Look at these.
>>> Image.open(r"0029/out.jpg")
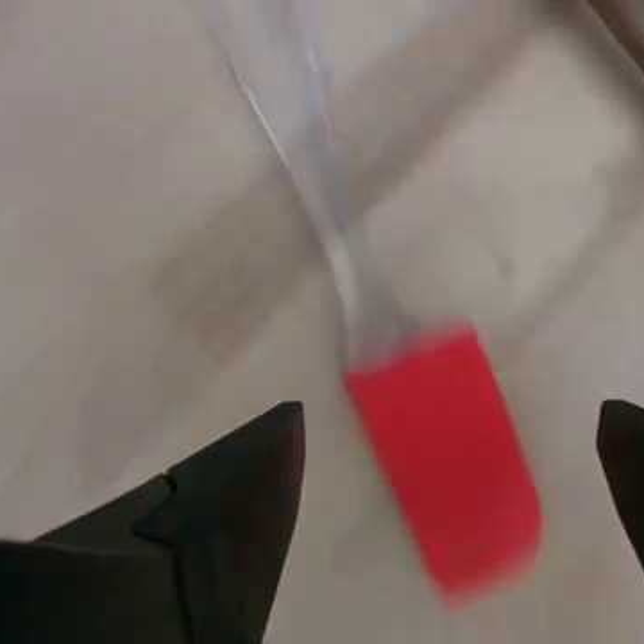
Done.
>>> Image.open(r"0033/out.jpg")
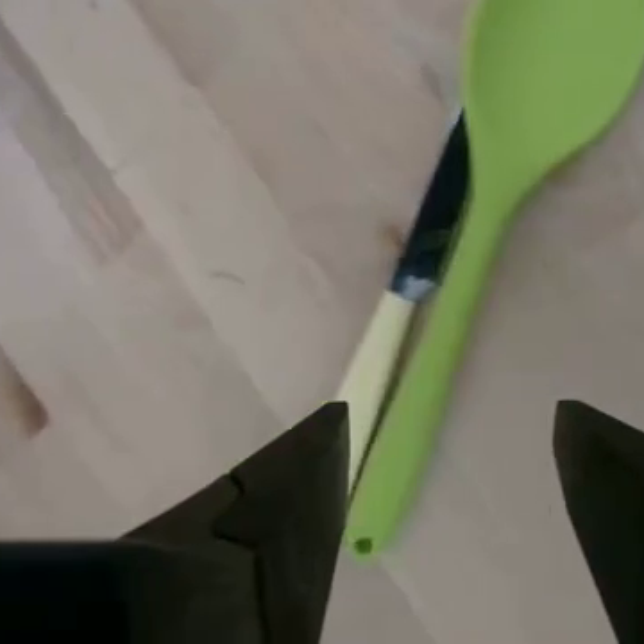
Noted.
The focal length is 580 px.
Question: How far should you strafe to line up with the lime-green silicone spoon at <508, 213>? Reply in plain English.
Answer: Looks like 0.021 metres right.

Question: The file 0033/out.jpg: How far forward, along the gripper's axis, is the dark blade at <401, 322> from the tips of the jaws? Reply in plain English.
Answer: 0.071 metres forward.

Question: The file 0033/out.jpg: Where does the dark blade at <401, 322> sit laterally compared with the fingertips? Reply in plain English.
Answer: Maybe 0.008 metres left.

